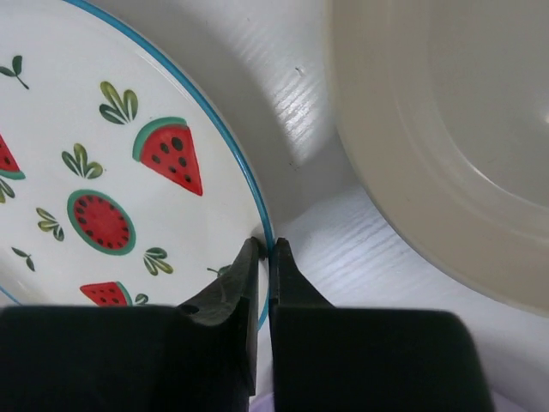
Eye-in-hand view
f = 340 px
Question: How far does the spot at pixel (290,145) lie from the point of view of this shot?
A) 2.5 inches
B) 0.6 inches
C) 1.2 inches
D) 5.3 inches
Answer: D

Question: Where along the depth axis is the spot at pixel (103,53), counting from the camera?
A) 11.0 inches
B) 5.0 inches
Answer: B

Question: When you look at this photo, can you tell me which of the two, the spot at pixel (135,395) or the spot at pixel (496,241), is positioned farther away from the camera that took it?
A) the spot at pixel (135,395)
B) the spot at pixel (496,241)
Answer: B

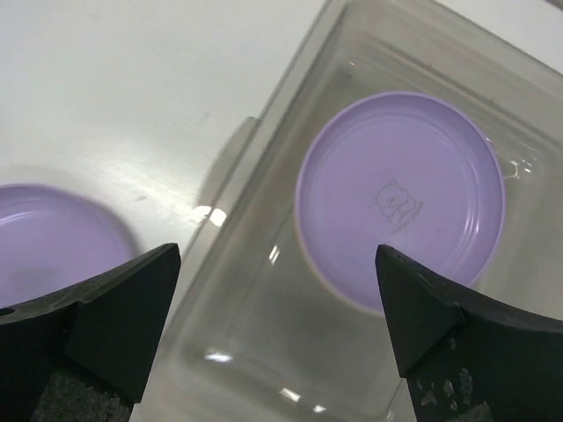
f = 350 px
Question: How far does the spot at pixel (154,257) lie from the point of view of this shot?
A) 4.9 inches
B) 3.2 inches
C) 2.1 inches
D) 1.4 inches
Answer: A

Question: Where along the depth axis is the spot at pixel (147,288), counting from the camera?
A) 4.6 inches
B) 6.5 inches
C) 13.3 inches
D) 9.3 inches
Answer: A

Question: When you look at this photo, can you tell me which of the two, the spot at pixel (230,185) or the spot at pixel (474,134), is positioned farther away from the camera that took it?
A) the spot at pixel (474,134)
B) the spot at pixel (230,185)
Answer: A

